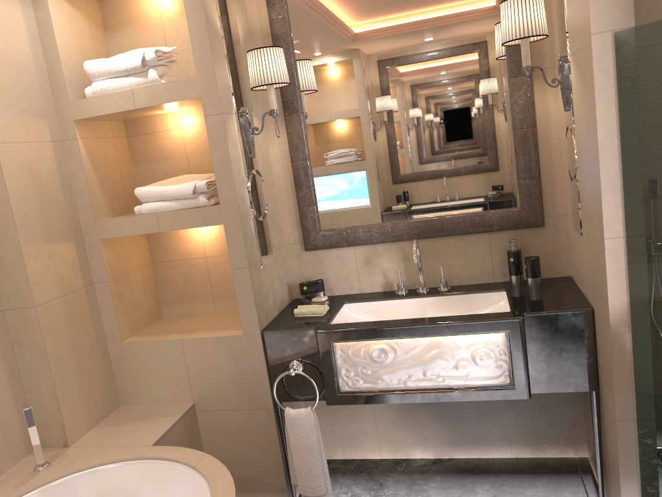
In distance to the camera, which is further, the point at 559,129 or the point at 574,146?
the point at 559,129

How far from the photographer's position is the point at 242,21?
263 centimetres

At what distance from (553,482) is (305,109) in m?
2.02

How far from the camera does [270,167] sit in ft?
9.19

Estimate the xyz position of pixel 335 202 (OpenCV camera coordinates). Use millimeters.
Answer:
(20, -223, 2766)

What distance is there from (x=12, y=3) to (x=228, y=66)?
2.88 feet

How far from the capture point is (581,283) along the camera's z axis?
2355mm

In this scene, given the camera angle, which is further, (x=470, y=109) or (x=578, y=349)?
(x=470, y=109)

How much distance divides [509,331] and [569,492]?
2.78ft

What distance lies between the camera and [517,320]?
7.08 feet

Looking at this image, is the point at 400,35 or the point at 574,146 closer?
the point at 574,146

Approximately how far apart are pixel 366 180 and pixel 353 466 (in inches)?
56.2

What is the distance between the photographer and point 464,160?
259cm

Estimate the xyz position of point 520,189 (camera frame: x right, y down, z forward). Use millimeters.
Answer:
(842, -261, 2553)

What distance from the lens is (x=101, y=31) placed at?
273 centimetres

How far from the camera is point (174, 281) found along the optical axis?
294 centimetres

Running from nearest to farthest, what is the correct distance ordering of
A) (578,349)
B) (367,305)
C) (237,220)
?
(578,349), (237,220), (367,305)

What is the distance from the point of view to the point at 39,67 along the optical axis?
2.40 metres

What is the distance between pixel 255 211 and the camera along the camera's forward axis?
8.34 feet

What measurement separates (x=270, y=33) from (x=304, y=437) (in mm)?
1833

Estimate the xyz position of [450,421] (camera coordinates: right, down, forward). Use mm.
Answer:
(584, 842, 2791)

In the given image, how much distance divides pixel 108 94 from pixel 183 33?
19.9 inches

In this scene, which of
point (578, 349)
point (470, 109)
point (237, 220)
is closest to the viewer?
point (578, 349)
